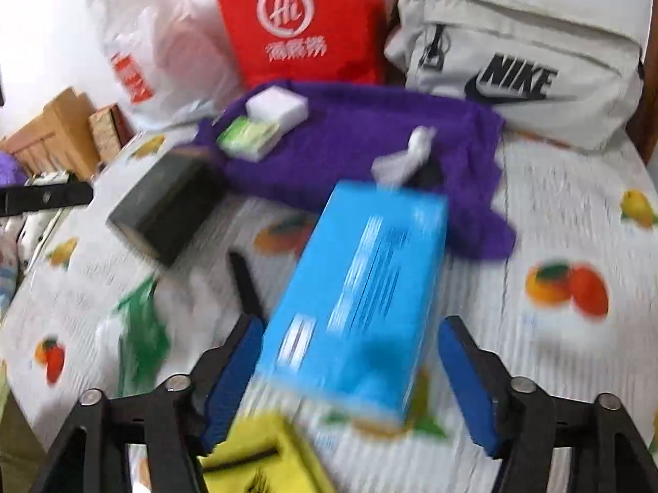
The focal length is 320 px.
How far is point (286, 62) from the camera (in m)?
0.43
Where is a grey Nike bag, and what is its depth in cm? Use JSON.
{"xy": [521, 71], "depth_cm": 29.9}
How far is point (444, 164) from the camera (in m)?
0.30
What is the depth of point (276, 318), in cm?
18.2
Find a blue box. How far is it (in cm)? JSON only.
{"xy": [365, 295], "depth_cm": 18.1}
